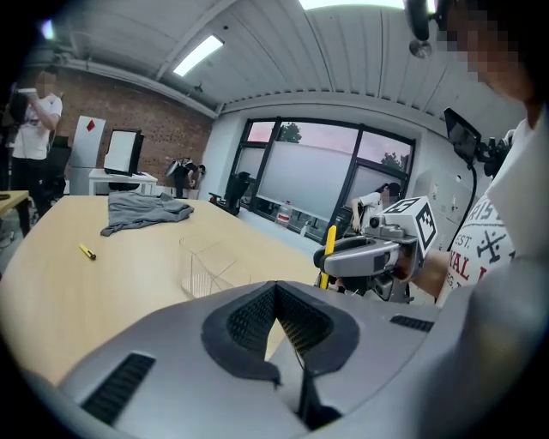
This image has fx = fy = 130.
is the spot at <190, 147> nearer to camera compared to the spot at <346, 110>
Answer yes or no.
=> no
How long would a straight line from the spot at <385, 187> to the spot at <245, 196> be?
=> roughly 8.9 ft
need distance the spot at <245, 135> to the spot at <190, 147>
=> roughly 5.2 ft
